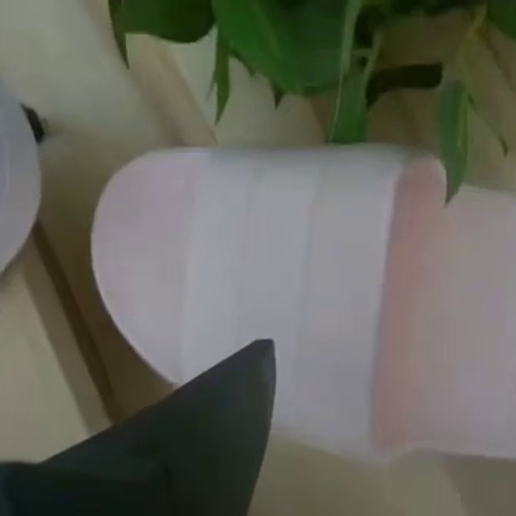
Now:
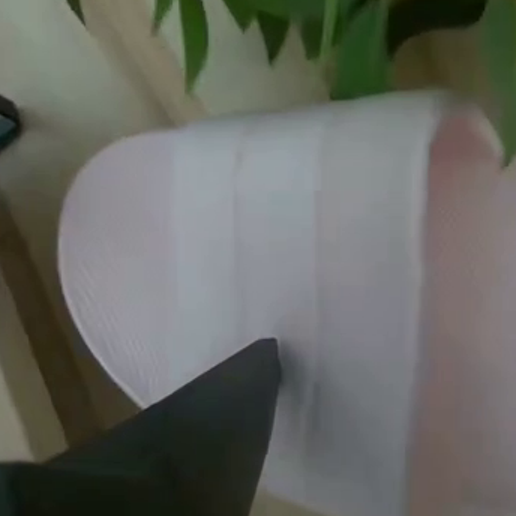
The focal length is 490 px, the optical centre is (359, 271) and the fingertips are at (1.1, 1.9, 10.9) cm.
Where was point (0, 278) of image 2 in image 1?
[43, 269]
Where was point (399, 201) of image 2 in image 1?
[373, 229]
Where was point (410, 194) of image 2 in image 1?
[381, 224]
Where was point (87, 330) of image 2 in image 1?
[119, 318]
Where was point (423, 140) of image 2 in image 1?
[392, 185]
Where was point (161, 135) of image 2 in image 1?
[183, 157]
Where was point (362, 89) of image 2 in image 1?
[347, 139]
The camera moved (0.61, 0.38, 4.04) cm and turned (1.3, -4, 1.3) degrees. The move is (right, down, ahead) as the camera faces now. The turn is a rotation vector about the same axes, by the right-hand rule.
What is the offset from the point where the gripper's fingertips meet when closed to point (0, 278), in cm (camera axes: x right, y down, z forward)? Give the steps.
Match in image 1: (43, 269)
Lens distortion: small
Corrected for the turn = (43, 269) rotated by (-1.3, 4, -1.3) degrees = (89, 286)
Parallax in x = 89 - 0 = 89 px
Pixels from centre = 89 - 359 = -270 px
Depth = (focal length * move right - pixels from centre * move ahead) / parallax = (490 * 0.61 - (-270) * 4.04) / 89 = (298.9 - (-1090.8)) / 89 = 1389.7 / 89 = 15.6 cm
Right of the camera ≈ -11.6 cm
Down from the camera ≈ 0.2 cm
Offset = (right, down, depth) - fingertips = (-11.6, 0.2, 15.6) - (1.1, 1.9, 10.9) = (-12.7, -1.7, 4.7) cm
Between the fingers? no
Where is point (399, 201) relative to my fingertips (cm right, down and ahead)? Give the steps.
Match in image 1: (373, 229)
Lens distortion: small
Corrected for the turn = (373, 229) rotated by (-1.3, 4, -1.3) degrees = (406, 239)
Parallax in y = 239 - 201 = 38 px
Pixels from centre = 239 - 271 = -32 px
Depth = (focal length * move down - pixels from centre * move ahead) / parallax = (490 * 0.38 - (-32) * 4.04) / 38 = (186.2 - (-129.28)) / 38 = 315.48 / 38 = 8.3 cm
Right of the camera = (x - centre x) * depth / focal length = (399 - 359) * 8.3 / 490 = 0.7 cm
Down from the camera = (y - centre y) * depth / focal length = (201 - 271) * 8.3 / 490 = -1.2 cm
Offset = (right, down, depth) - fingertips = (0.7, -1.2, 8.3) - (1.1, 1.9, 10.9) = (-0.4, -3.1, -2.6) cm
Between the fingers? no
